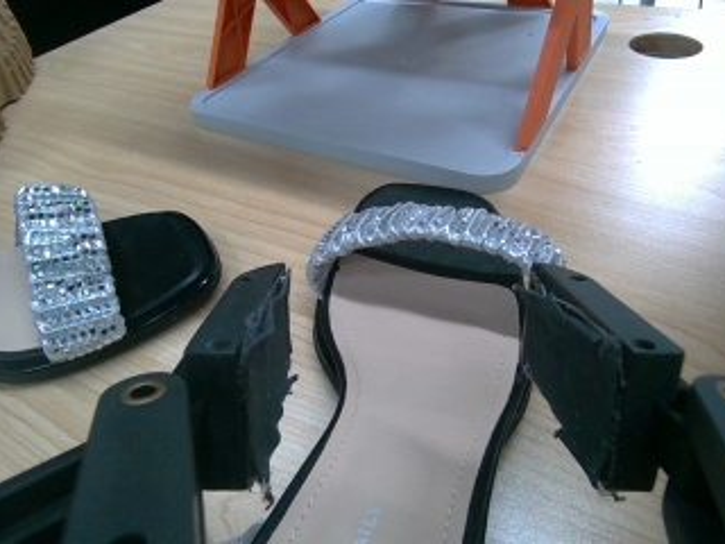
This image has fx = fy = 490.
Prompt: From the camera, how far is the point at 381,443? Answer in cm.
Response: 15.2

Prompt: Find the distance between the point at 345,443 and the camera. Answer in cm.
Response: 15.3

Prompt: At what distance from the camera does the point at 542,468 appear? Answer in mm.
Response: 161

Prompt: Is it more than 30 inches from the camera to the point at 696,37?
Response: no

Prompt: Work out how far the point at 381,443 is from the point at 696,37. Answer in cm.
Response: 40.9

